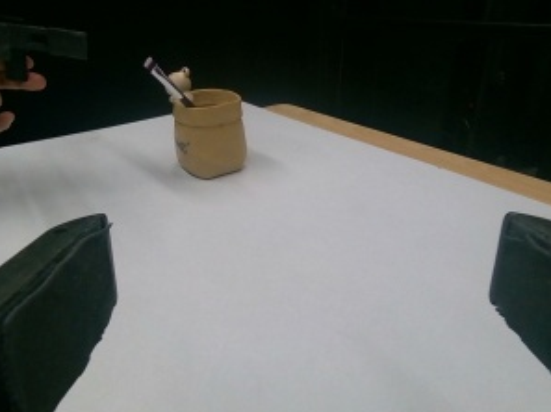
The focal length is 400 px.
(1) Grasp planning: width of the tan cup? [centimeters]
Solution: 7.4
